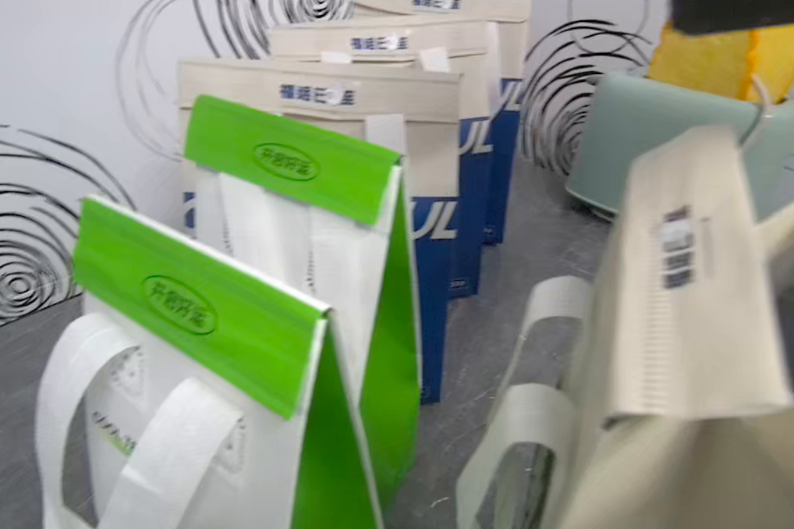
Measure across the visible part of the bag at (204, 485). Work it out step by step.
True size ≈ 13.0 cm
Opposite edges: (42, 497), (368, 474)
Apparent size = √((368 − 42)² + (497 − 474)²) = 327 px
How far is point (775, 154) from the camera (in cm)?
57.8
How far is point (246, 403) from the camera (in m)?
0.164
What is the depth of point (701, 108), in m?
0.581
